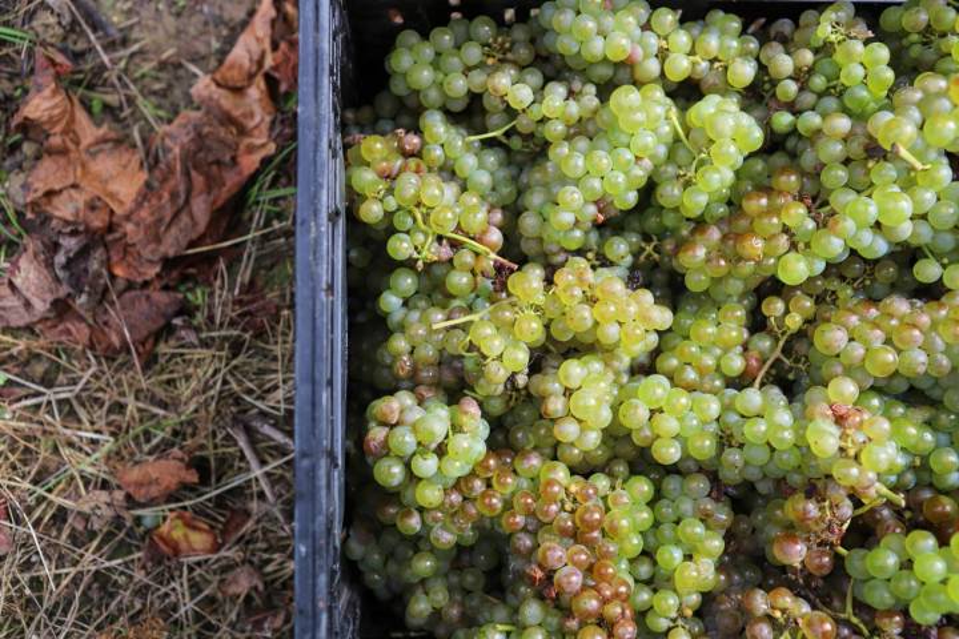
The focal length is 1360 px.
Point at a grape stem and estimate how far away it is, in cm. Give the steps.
Location: (465, 241)
Edge pixels: (413, 216), (518, 266)
Apparent size = √((518 − 413)² + (266 − 216)²) = 116 px
True size ≈ 5.2 cm
Depth = focal length × true size ÷ apparent size = 1360 × 5.2 ÷ 116 = 61.0 cm
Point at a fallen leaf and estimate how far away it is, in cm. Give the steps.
Location: (75, 156)
Edge pixels: (37, 55), (107, 228)
Apparent size = √((107 − 37)² + (228 − 55)²) = 187 px
True size ≈ 10.2 cm
Depth = focal length × true size ÷ apparent size = 1360 × 10.2 ÷ 187 = 74.2 cm
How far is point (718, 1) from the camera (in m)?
0.647
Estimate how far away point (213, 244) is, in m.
0.757
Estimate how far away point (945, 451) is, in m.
0.590
